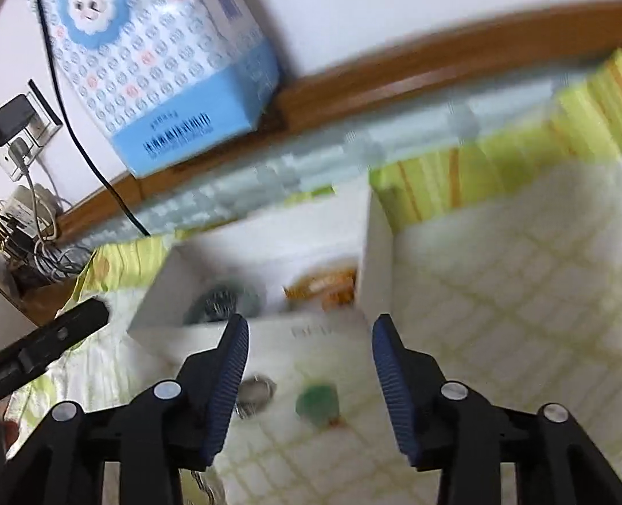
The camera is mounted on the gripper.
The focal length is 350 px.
Please report the distance between the lens and the green stone seen at <318, 402>. (Unit: cm) Digits only.
17.8
I need the actual distance from the green stone seen at <318, 402> to the box seen at <374, 240>, not the on-screen one. (Unit: cm) Digits only.
9.5
does the box seen at <374, 240> sit further than 8.5 cm away from the lens
Answer yes or no.
yes
